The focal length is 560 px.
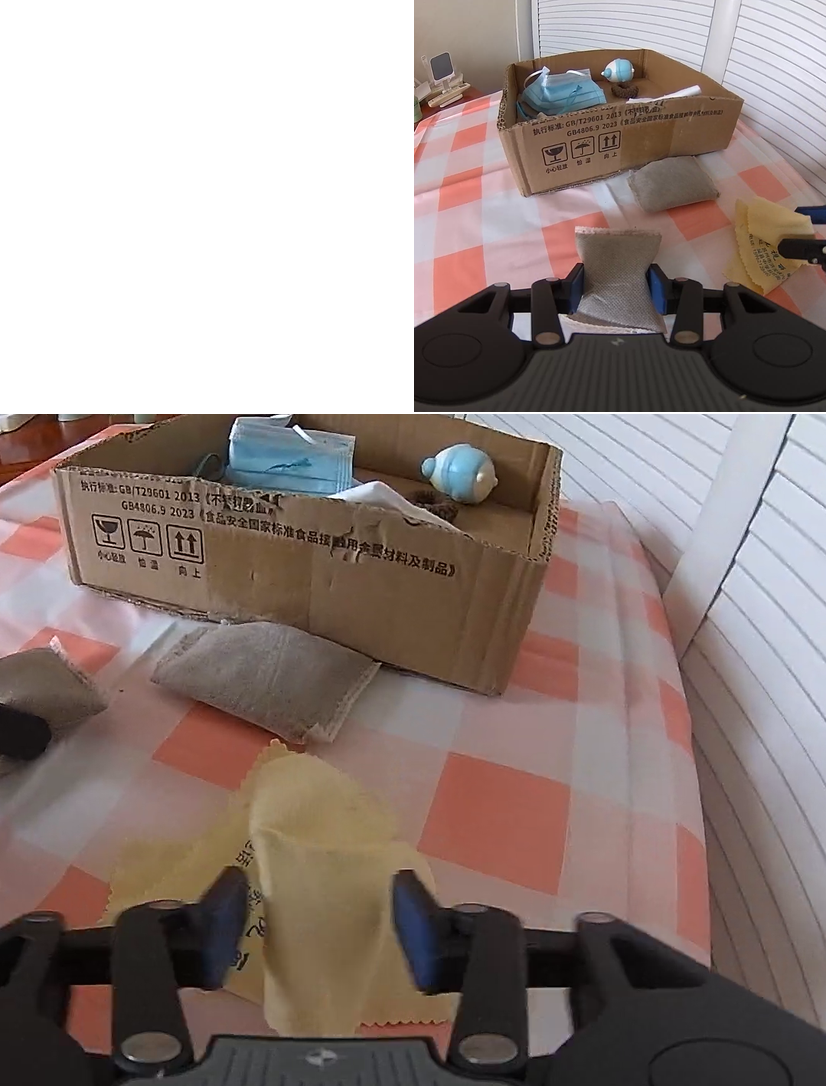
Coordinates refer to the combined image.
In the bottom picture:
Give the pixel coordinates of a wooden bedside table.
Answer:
(89, 424)

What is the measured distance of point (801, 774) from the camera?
0.297 metres

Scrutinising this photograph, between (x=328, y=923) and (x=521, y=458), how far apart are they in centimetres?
40.3

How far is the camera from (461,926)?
9.6 centimetres

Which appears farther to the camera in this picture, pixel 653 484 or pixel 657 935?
pixel 653 484

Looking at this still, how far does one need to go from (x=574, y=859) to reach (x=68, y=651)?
10.11 inches

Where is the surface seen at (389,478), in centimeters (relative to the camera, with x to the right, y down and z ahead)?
(-1.3, -22.1, 43.0)

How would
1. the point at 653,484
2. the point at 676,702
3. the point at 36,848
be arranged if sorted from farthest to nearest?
1. the point at 653,484
2. the point at 676,702
3. the point at 36,848

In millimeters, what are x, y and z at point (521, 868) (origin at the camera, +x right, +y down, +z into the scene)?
(41, 44, 210)

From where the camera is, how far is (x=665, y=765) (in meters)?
0.267

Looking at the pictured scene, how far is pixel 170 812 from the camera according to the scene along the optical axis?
0.199 m

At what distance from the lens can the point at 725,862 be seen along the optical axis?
14.27 inches

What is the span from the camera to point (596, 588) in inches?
15.01

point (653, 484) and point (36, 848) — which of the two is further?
point (653, 484)

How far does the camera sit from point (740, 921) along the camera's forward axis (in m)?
0.339

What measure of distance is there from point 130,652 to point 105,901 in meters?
0.139

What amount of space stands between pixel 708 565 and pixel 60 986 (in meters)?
0.445

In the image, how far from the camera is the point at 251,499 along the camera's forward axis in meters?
0.226
